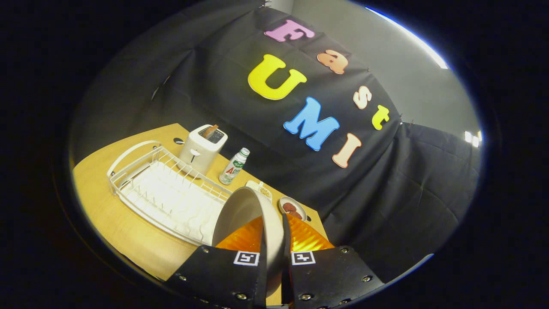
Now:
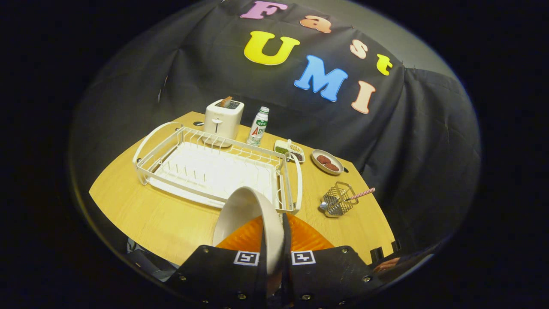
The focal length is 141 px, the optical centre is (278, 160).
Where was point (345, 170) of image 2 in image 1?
[308, 218]
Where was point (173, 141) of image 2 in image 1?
[148, 159]
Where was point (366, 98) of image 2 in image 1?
[349, 152]
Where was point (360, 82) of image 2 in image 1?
[349, 135]
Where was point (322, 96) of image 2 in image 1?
[306, 143]
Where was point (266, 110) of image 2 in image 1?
[247, 152]
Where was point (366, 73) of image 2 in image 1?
[358, 126]
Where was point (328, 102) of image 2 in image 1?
[311, 150]
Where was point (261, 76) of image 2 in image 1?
[255, 109]
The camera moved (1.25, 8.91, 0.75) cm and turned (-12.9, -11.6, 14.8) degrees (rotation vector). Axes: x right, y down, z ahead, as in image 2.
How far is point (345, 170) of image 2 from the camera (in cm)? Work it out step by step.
Match in image 1: (308, 218)
Lens distortion: too large to triangulate
Estimated depth ≈ 72.6 cm
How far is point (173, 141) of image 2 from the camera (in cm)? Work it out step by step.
Match in image 1: (148, 159)
Lens distortion: too large to triangulate
Estimated depth ≈ 41.5 cm
